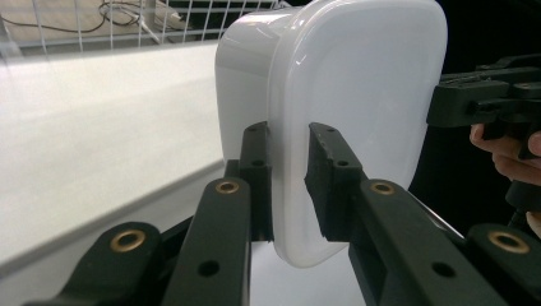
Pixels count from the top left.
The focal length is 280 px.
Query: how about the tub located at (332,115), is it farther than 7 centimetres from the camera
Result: Yes
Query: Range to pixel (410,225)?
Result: 5.8 centimetres
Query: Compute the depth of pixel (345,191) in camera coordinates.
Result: 7.8 centimetres
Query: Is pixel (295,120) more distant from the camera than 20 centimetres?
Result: No
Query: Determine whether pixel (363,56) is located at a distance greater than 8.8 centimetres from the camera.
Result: Yes
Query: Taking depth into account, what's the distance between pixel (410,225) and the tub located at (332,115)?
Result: 8.3 centimetres
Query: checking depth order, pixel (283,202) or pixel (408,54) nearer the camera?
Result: Pixel (283,202)
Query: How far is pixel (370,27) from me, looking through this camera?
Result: 12.6 centimetres
